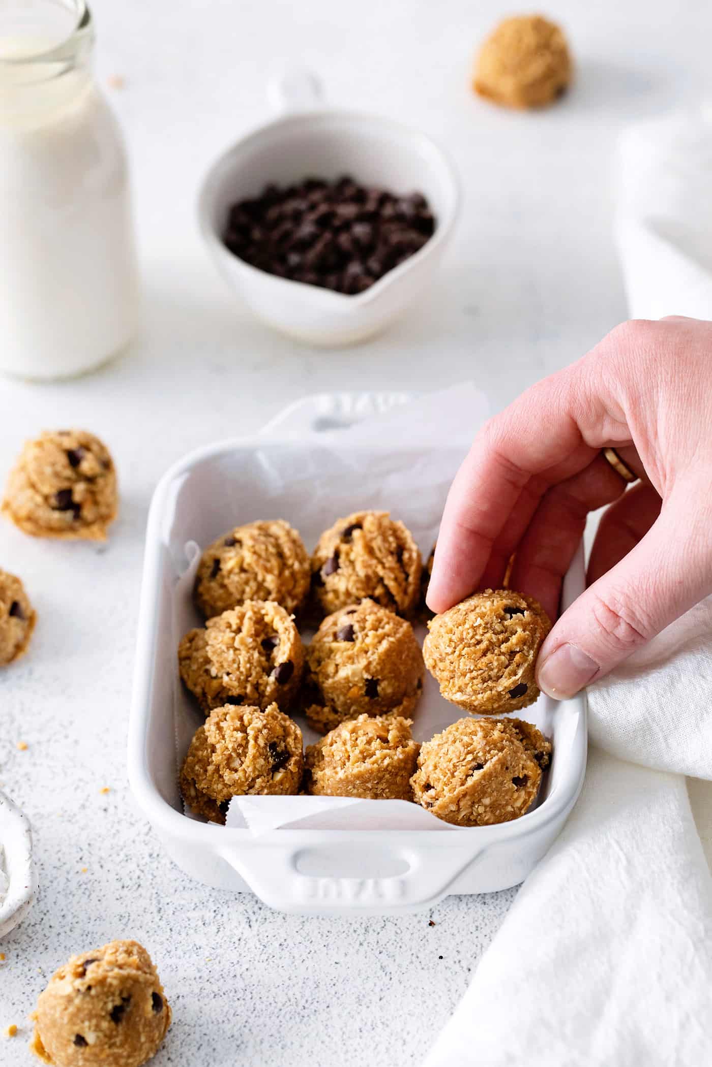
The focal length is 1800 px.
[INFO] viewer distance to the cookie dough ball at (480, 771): 0.490m
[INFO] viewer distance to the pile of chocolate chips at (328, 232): 0.667m
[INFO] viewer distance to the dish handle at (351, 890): 0.487m
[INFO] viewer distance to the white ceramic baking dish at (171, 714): 0.528m
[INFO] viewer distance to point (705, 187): 0.695m
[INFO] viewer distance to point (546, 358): 0.685m
